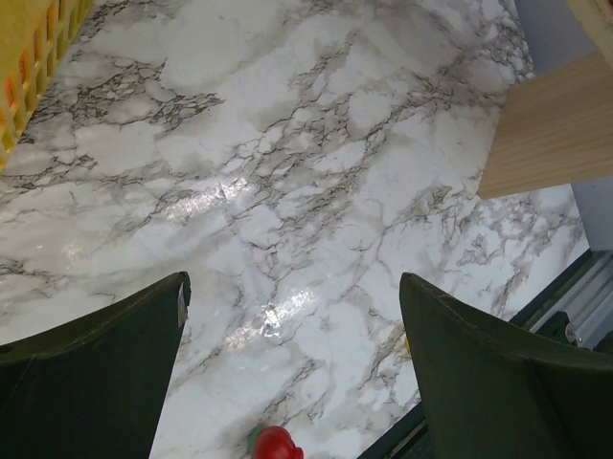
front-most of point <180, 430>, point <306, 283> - Point <180, 430>
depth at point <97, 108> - 29.3 cm
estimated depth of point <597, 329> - 64.2 cm
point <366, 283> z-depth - 40.7 cm
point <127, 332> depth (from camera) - 10.0 cm
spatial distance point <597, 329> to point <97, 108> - 79.6 cm
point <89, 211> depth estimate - 28.4 cm
